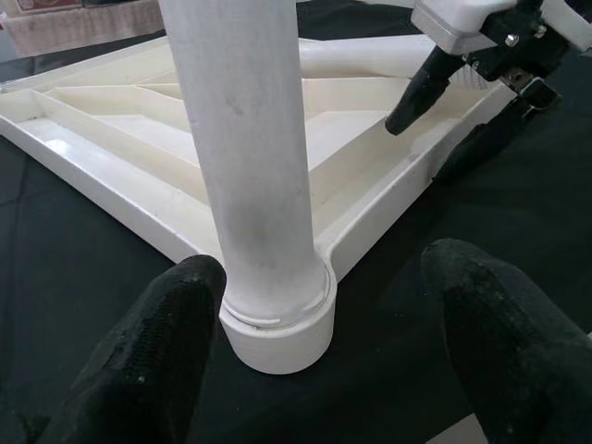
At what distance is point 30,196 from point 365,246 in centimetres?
27.2

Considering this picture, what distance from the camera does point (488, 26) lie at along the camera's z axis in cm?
19.6

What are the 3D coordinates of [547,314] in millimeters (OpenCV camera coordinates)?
(43, 16, 64)

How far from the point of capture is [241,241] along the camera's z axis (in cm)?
13.8

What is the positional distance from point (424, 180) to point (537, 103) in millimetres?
78

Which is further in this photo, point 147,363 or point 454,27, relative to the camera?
point 454,27

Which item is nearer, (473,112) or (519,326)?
(519,326)

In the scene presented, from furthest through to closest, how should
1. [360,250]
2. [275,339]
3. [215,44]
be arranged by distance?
[360,250] > [275,339] > [215,44]

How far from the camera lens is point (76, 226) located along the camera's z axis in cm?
27.2

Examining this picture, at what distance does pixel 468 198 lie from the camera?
0.861ft

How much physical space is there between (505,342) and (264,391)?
129 mm

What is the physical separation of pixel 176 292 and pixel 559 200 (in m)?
0.274

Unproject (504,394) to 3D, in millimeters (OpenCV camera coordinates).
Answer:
(36, 30, 65)

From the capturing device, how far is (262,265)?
14.3 cm

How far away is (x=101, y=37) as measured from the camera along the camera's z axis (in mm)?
779

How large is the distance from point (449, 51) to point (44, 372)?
0.269 metres

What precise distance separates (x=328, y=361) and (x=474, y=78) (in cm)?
21.9

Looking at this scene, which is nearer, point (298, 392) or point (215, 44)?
point (215, 44)

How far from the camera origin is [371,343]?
18.5cm

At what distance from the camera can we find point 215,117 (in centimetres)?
11.3

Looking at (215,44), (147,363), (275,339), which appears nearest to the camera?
(147,363)

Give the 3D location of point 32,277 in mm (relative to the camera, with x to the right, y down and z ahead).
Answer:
(-167, 36, 234)

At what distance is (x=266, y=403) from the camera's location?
164 millimetres
